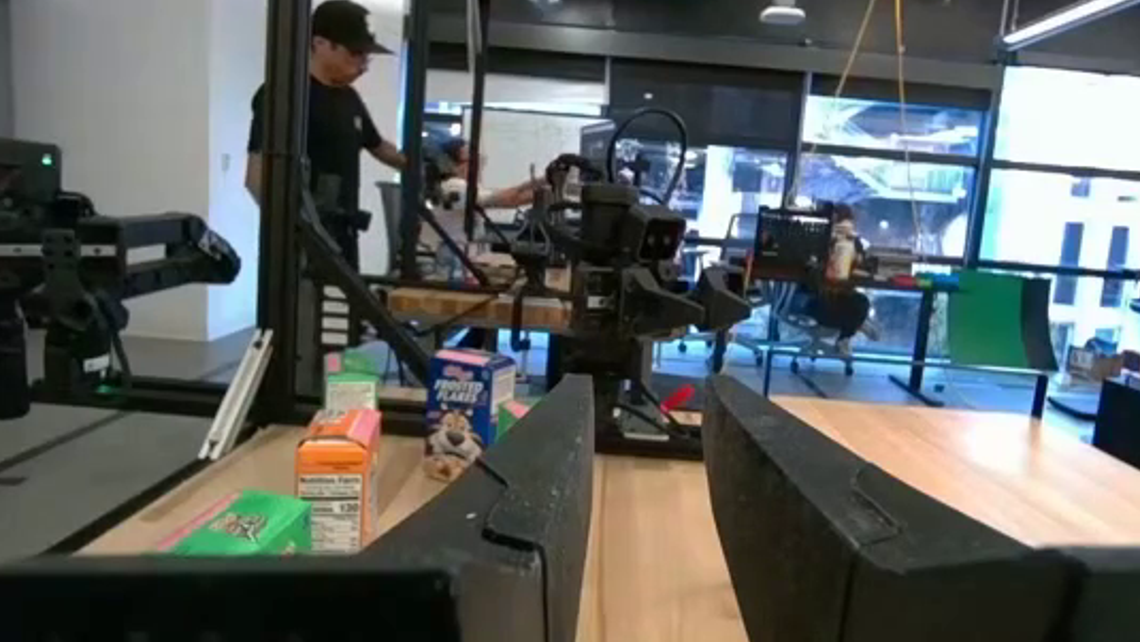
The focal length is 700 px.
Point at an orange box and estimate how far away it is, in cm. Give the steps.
Position in the image: (337, 448)
Edges: (297, 478), (374, 483)
Span in pixels = √((374 - 297)² + (483 - 478)²) = 77 px
True span ≈ 4.4 cm
Depth = focal length · true span / span in pixels = 700 · 4.4 / 77 = 40.0 cm
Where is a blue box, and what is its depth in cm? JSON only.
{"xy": [469, 391], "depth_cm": 64.4}
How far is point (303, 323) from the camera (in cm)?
79.4
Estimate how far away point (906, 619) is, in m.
0.050
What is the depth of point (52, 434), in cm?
288.0
